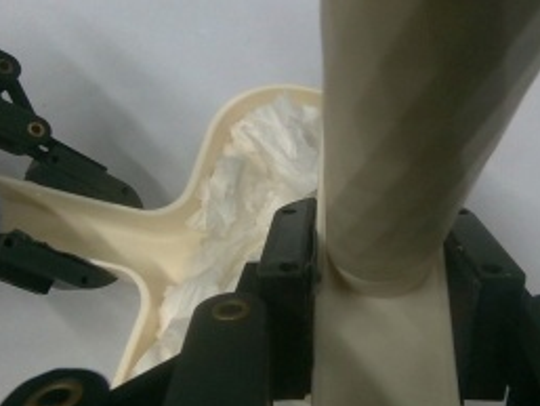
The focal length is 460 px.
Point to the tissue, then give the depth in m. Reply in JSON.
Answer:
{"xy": [253, 167], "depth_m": 0.177}

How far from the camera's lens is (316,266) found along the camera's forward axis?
0.09 m

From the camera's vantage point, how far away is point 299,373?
8.0cm

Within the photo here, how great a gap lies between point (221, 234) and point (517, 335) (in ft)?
0.39

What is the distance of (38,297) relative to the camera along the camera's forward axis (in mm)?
205

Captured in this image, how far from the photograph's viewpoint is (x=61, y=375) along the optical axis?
6.4 cm

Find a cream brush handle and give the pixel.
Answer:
(427, 99)

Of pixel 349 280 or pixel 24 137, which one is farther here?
pixel 24 137

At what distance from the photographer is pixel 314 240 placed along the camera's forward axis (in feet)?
0.30

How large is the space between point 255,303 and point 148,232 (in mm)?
125

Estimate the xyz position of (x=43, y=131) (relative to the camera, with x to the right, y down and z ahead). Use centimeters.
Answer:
(-7.9, -2.5, 17.2)

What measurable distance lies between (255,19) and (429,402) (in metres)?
0.23

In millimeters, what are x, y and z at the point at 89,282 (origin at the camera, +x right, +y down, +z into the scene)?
(-63, 29, 170)

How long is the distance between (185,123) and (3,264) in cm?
10.8

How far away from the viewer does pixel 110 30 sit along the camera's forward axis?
0.898 ft

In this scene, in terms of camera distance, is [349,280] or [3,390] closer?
[349,280]

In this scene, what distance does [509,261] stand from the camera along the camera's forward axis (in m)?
0.07

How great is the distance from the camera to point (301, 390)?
8.0 centimetres
